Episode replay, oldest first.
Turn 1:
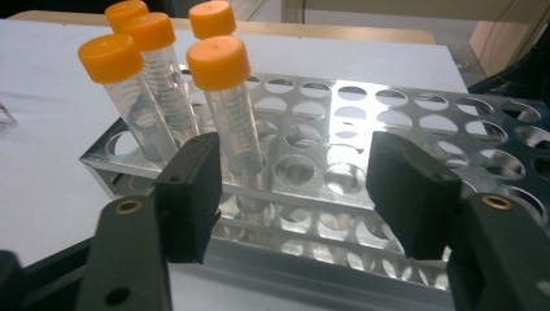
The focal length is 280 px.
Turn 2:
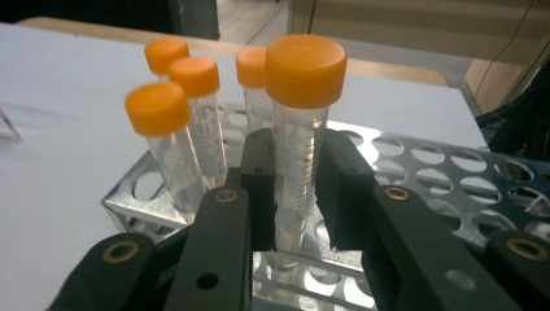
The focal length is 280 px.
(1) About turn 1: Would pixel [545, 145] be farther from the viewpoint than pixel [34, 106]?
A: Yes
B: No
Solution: B
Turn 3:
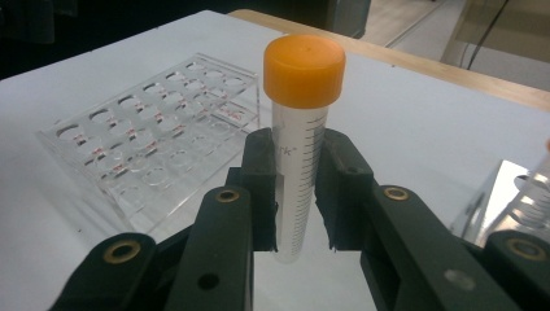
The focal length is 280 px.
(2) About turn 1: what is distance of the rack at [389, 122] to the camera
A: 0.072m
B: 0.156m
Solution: B
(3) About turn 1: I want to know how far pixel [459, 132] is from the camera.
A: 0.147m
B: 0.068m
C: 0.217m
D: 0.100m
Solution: A
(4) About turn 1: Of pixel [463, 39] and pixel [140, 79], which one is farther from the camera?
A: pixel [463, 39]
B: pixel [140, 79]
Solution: A
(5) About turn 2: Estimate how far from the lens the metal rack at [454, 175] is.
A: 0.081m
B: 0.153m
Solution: B
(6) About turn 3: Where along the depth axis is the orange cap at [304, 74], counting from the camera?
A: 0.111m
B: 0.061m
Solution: B
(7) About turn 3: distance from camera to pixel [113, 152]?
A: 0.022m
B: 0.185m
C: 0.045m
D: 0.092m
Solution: B
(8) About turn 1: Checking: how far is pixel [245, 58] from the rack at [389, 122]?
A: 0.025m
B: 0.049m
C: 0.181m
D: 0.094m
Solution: D
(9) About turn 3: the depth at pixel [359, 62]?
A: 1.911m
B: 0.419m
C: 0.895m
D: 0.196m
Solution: B
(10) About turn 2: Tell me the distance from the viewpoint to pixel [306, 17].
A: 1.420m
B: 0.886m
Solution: A
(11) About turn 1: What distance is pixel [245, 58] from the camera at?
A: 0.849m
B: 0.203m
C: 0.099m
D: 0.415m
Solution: C
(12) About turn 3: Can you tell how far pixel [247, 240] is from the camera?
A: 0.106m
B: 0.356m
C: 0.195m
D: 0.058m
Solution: D
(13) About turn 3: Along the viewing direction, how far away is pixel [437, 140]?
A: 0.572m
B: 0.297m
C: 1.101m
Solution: B
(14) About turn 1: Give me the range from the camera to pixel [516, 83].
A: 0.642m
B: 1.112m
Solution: B
